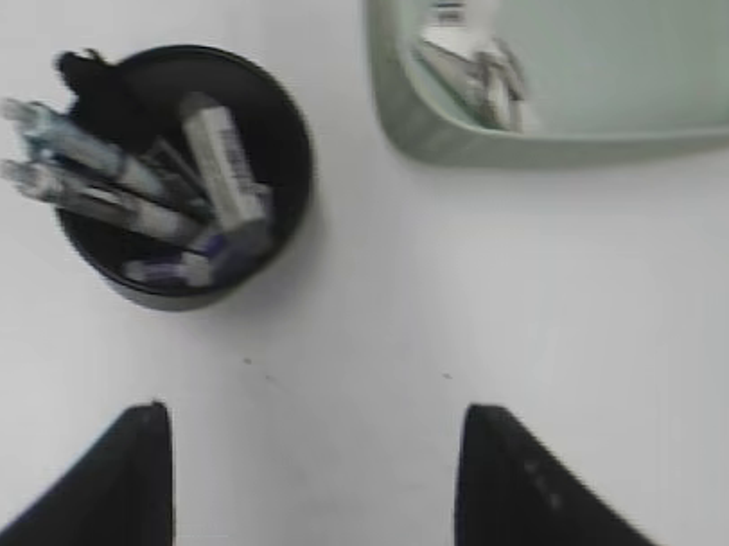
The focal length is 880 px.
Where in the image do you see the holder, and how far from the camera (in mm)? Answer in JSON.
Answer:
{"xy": [184, 176], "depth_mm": 312}

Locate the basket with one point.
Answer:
(564, 130)

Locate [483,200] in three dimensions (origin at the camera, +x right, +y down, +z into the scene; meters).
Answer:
(0.053, -0.033, 0.402)

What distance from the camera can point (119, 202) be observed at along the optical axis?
28.0 centimetres

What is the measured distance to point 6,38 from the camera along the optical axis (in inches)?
14.33

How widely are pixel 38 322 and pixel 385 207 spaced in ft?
0.51

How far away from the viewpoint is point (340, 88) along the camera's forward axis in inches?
15.45

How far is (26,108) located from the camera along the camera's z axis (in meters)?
0.24

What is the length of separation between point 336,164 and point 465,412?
12.2cm

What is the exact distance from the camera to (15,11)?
14.40 inches

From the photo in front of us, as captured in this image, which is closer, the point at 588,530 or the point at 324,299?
the point at 588,530

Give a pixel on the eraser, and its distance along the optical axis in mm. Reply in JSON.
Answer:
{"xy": [219, 160], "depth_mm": 291}

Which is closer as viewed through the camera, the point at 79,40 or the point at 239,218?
the point at 239,218

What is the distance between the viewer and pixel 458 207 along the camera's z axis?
0.40 m

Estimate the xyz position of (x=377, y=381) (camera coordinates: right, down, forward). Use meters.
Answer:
(0.006, 0.047, 0.385)

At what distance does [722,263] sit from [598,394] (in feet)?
0.28

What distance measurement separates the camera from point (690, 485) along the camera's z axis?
0.41m

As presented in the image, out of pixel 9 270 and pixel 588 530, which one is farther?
pixel 9 270

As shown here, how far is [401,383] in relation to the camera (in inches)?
15.22

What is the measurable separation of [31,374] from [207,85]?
5.94 inches

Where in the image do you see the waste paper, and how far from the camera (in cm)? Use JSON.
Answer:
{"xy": [474, 47], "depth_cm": 40.3}
